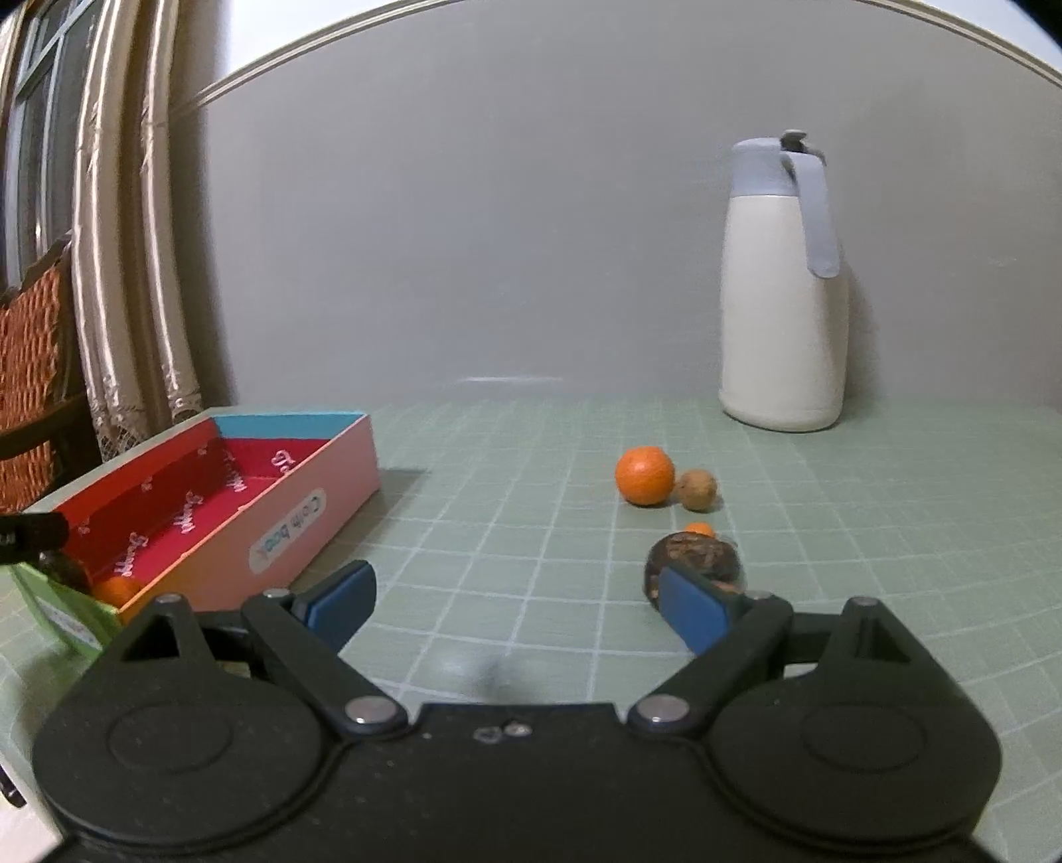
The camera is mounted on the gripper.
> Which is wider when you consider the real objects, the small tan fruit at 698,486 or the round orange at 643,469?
round orange
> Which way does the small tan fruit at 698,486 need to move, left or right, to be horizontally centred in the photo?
left
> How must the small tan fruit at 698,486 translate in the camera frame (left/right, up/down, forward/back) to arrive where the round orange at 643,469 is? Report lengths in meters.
left by 0.033, up by 0.011 and forward by 0.011
